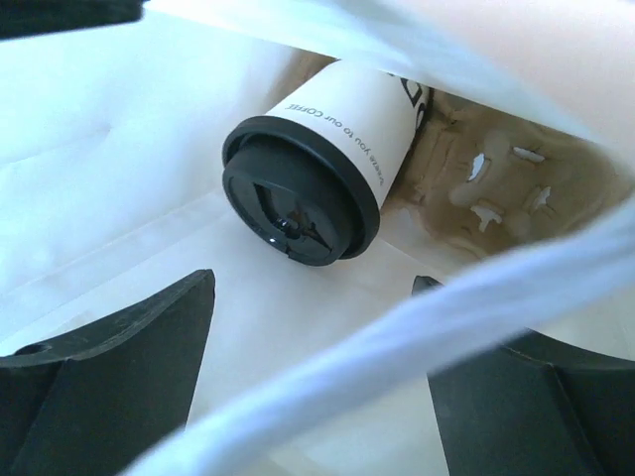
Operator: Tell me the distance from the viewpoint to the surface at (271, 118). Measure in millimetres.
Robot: roughly 183 millimetres
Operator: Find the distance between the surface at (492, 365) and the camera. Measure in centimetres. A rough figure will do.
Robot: roughly 8 centimetres
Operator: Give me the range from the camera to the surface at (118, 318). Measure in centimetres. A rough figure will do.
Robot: roughly 10 centimetres
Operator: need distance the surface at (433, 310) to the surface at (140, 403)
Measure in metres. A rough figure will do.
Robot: roughly 0.09 metres
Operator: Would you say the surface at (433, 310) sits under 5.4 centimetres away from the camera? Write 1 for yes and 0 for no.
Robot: 0
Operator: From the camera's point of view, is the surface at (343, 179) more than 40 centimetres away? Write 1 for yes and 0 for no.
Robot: 0
